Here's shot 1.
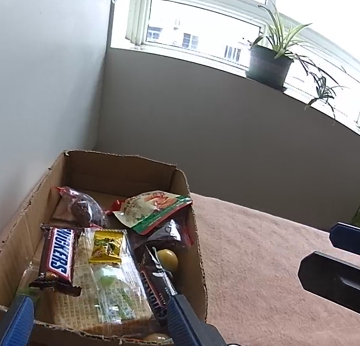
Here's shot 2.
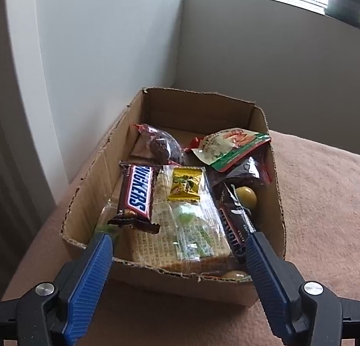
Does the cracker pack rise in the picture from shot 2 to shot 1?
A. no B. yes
A
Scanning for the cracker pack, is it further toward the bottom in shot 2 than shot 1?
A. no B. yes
A
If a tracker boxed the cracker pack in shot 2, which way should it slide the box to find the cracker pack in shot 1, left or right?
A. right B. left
B
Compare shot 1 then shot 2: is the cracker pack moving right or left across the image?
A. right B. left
A
